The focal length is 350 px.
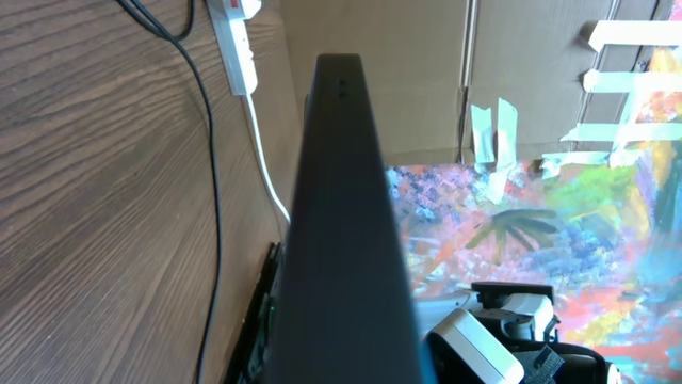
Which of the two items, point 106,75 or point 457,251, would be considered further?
point 457,251

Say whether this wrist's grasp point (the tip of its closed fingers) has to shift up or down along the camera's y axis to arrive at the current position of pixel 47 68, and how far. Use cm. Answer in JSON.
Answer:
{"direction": "up", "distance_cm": 11.3}

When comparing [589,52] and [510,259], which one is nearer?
[589,52]

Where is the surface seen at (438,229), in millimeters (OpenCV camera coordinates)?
(315, 119, 1129)

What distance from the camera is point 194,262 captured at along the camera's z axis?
384 mm

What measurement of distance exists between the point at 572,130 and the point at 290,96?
0.761m

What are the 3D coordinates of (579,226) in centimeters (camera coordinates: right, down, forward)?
(76.7, 10.8, 110.9)

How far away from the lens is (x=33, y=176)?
0.674 feet

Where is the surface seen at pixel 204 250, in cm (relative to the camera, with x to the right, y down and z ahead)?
(-16.2, 6.7, 40.6)

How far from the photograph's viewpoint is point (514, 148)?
0.961 meters

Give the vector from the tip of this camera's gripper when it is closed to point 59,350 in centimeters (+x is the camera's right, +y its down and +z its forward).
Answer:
(-17.9, 6.6, 12.3)

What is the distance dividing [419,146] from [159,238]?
0.766 metres

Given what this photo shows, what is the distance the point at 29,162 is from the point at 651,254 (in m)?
1.584

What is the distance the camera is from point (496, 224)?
1.112 meters

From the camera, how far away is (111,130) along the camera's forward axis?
0.268m

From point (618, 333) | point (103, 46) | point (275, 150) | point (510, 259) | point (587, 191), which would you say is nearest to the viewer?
point (103, 46)

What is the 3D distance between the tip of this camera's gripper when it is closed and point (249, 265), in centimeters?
47.6

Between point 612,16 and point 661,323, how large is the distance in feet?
4.078

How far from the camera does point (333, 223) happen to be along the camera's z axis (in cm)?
5.7

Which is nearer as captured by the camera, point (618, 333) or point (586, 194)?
point (586, 194)

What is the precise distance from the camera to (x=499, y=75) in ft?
2.818

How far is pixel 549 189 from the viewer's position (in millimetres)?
1038

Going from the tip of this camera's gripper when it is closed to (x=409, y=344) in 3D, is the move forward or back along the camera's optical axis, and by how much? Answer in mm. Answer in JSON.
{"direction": "back", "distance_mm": 54}

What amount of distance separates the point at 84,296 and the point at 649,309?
5.790 ft

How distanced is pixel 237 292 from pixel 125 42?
34.0cm

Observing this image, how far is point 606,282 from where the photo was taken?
4.055 ft

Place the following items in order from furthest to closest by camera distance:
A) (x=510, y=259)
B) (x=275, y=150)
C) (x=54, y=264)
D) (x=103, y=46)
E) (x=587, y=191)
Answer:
(x=510, y=259), (x=587, y=191), (x=275, y=150), (x=103, y=46), (x=54, y=264)
